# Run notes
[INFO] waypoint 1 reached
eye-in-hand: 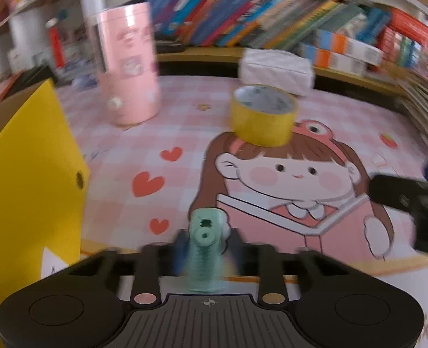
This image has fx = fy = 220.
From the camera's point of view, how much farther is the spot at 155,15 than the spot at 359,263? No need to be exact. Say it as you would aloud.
Twenty-five centimetres.

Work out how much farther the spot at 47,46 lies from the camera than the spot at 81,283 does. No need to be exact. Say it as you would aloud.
Forty-six centimetres.

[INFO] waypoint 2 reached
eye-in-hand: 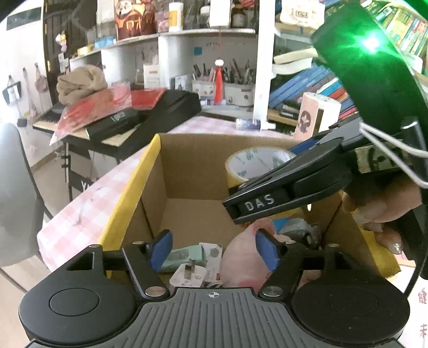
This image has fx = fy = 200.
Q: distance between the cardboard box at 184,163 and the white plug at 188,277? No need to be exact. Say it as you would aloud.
Seventeen centimetres.

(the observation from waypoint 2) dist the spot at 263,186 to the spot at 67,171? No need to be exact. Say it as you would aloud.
One hundred thirty-two centimetres.

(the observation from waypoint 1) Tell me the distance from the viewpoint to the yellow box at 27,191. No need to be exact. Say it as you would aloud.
Ten centimetres.

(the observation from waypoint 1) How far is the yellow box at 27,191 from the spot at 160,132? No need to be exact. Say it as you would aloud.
Nineteen centimetres.

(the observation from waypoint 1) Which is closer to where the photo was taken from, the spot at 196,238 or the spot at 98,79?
The spot at 196,238.

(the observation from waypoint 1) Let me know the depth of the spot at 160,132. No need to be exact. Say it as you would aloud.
Twenty-seven centimetres.

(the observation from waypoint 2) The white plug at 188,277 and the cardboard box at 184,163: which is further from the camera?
The cardboard box.

